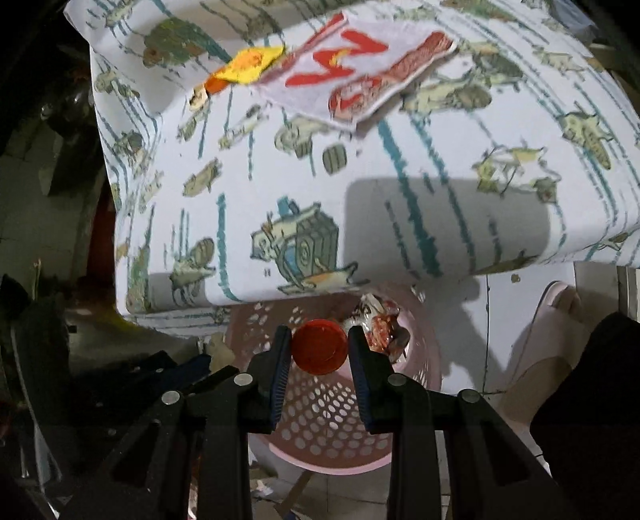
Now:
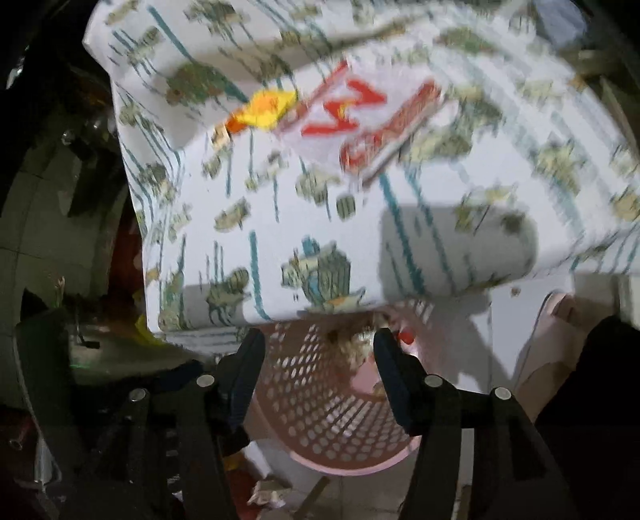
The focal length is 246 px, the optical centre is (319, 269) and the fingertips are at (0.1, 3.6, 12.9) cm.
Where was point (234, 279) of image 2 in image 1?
[199, 252]
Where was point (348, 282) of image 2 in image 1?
[335, 253]
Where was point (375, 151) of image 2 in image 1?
[373, 94]
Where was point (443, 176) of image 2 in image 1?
[459, 124]
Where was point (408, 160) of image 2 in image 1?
[414, 109]
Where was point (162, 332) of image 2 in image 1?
[131, 314]
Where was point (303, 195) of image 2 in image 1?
[282, 149]
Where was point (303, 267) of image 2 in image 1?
[277, 233]
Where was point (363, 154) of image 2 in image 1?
[359, 95]
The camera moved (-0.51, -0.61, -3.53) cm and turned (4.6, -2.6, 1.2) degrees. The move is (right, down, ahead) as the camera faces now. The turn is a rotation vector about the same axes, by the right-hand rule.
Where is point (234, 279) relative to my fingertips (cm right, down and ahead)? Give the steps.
Same point in image 1: (199, 252)
Lens distortion: too large to triangulate
Depth ≈ 18.5 cm
Right of the camera ≈ -6.7 cm
Down from the camera ≈ 0.8 cm
From the fingertips = (right, down, depth) - fingertips = (-6.7, 0.8, 18.5) - (0.1, 3.6, 12.9) = (-6.8, -2.8, 5.6) cm
Between the fingers? no
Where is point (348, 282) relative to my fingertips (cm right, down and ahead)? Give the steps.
Same point in image 1: (335, 253)
Lens distortion: small
Corrected for the turn = (335, 253) rotated by (-4.6, 2.6, -1.2) degrees = (346, 272)
Parallax in y = 272 - 282 = -10 px
Pixels from centre = 272 - 269 = 3 px
Depth = (focal length · move down - pixels from centre · move ahead) / parallax = (246 · (-0.61) - 3 · (-3.53)) / (-10) = (-150.06 - (-10.59)) / (-10) = -139.47 / (-10) = 13.9 cm
Right of the camera = (x - centre x) · depth / focal length = (348 - 319) · 13.9 / 246 = 1.6 cm
Down from the camera = (y - centre y) · depth / focal length = (282 - 269) · 13.9 / 246 = 0.7 cm
From the fingertips = (right, down, depth) - fingertips = (1.6, 0.7, 13.9) - (0.1, 3.6, 12.9) = (1.5, -2.9, 1.0) cm
Between the fingers? no
